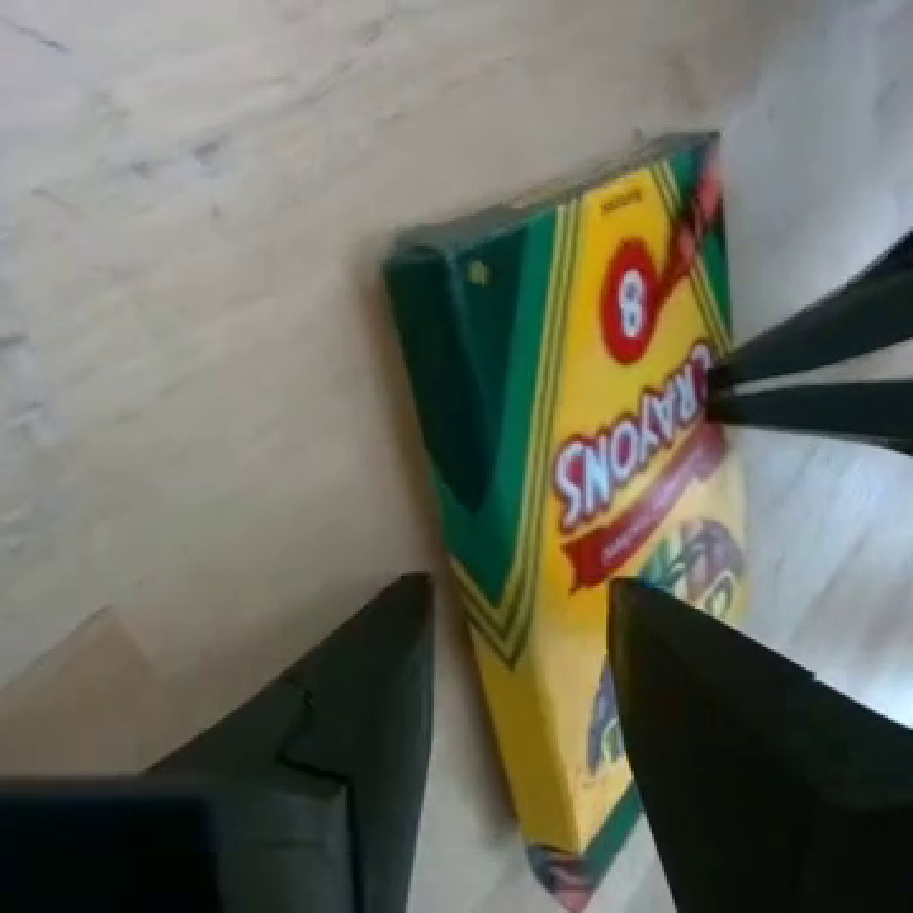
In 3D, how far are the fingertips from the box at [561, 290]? 4 centimeters
